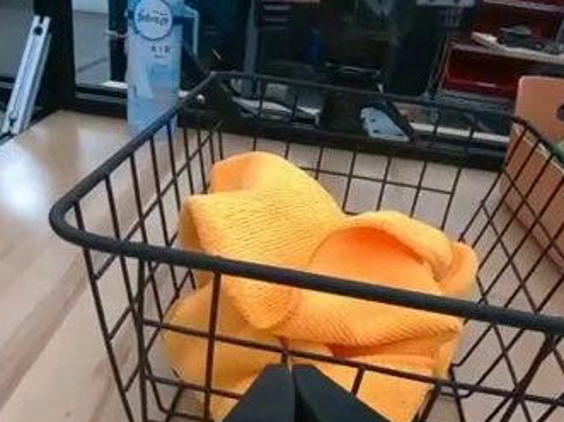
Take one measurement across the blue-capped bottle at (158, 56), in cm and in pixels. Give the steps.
Physical size ≈ 5.4 cm
Endpoints: (128, 56), (180, 57)
Size in pixels = √((180 - 128)² + (57 - 56)²) = 52 px
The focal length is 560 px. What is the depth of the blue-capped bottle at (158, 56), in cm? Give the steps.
Depth = focal length × physical size / size in pixels = 560 × 5.4 / 52 = 58.2 cm
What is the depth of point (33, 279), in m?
0.364
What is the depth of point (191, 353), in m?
0.244
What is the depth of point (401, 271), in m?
0.253
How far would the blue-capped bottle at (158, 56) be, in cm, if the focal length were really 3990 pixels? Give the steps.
Depth = focal length × physical size / size in pixels = 3990 × 5.4 / 52 = 414.3 cm
